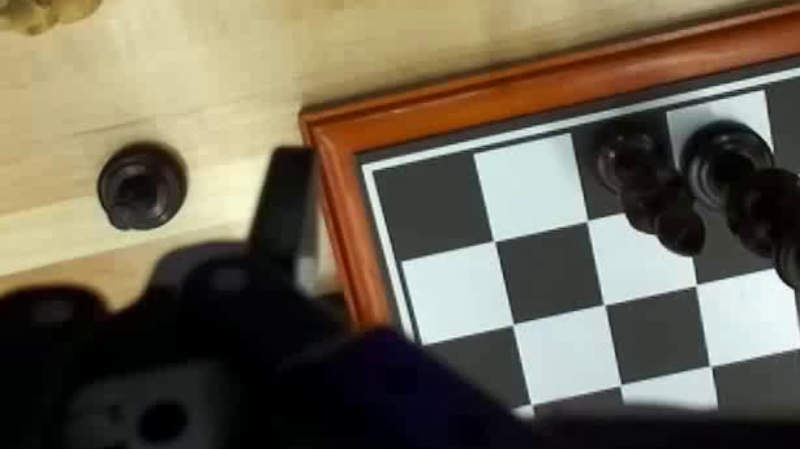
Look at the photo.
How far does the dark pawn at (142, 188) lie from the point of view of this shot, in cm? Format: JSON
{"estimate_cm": 40.2}

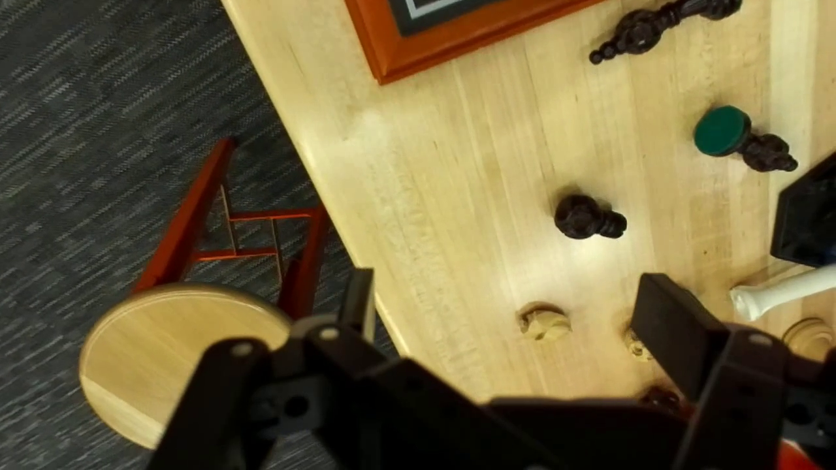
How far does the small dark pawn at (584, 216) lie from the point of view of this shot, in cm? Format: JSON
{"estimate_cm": 27.0}

